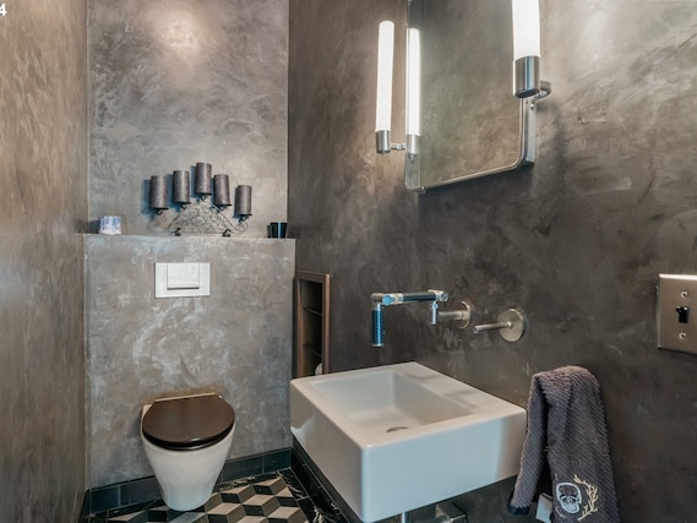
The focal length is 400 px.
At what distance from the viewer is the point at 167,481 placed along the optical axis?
5.77 feet

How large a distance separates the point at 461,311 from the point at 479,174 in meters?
0.40

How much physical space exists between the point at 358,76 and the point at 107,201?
161cm

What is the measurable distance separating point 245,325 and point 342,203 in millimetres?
1002

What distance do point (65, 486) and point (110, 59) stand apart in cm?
220

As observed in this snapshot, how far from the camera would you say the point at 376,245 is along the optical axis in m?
1.65

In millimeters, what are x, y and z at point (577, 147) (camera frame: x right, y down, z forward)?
(500, -249, 877)

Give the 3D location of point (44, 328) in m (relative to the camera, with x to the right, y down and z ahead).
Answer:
(-1.02, 0.23, 1.32)

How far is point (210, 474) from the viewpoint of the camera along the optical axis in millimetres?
1795

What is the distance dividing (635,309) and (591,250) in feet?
0.47

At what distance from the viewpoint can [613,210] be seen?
81cm

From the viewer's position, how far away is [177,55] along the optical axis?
2.44m

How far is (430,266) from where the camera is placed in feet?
4.41

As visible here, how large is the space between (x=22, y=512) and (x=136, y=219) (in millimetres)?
1653

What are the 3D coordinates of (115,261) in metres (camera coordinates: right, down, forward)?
(-1.21, 0.00, 2.06)

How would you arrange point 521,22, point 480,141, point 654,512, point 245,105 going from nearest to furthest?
point 654,512 < point 521,22 < point 480,141 < point 245,105

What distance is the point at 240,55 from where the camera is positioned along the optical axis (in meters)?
2.61

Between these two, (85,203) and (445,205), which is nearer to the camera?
(445,205)

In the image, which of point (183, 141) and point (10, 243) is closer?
point (10, 243)

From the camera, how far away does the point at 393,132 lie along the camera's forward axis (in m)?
1.53

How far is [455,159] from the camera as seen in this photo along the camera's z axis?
47.9 inches

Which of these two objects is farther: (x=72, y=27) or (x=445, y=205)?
(x=72, y=27)

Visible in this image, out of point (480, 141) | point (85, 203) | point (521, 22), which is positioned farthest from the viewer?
point (85, 203)
